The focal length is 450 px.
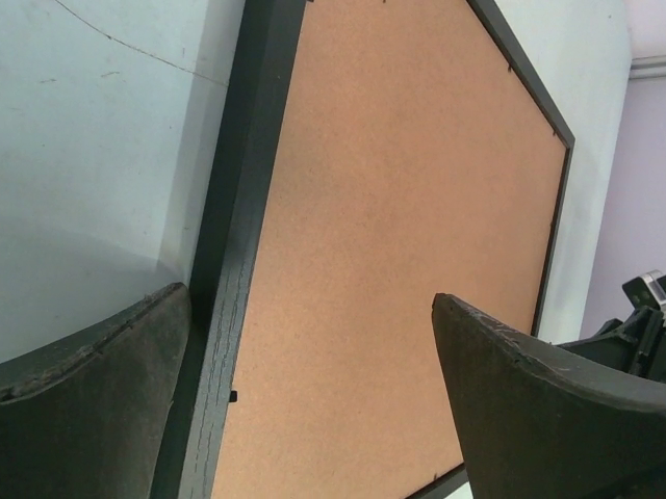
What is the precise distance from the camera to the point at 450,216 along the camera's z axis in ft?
0.976

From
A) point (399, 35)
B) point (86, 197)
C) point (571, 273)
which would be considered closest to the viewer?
point (86, 197)

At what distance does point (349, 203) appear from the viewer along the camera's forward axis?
0.208m

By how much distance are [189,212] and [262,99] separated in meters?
0.046

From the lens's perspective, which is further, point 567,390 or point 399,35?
point 399,35

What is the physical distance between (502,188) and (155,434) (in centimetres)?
32.2

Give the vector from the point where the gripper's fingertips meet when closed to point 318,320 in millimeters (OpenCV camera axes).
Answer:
(3, 14, 55)

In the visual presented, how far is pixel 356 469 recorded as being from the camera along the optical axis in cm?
24.7

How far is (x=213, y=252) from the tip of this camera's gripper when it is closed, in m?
0.035

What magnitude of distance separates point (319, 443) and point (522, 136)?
30.7cm

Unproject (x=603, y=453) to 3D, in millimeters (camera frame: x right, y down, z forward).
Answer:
(39, 29, 66)

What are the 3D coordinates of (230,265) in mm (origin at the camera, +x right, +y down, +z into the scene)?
(-35, 5, 151)

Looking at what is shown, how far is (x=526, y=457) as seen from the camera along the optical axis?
0.088m

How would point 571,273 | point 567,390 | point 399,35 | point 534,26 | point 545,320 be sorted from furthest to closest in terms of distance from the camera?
point 571,273 > point 545,320 > point 534,26 > point 399,35 > point 567,390

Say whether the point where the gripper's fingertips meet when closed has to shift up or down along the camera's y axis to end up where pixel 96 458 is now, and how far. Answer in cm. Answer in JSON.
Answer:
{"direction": "down", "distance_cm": 2.6}

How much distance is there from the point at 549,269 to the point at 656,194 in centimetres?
41.9

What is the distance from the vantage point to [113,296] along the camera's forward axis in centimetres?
13.1

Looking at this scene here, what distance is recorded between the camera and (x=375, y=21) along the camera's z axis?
0.206 metres

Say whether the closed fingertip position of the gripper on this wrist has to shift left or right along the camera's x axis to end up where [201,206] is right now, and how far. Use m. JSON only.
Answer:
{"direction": "left", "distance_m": 0.036}

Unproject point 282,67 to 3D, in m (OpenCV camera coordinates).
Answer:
(-0.018, -0.065, 0.159)

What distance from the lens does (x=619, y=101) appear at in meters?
0.738

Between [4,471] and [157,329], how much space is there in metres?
0.063

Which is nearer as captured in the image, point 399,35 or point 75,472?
point 75,472

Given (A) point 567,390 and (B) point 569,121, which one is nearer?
(A) point 567,390

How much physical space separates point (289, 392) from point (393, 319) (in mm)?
87

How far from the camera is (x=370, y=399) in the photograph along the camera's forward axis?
0.249 metres

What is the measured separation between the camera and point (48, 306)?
0.117 meters
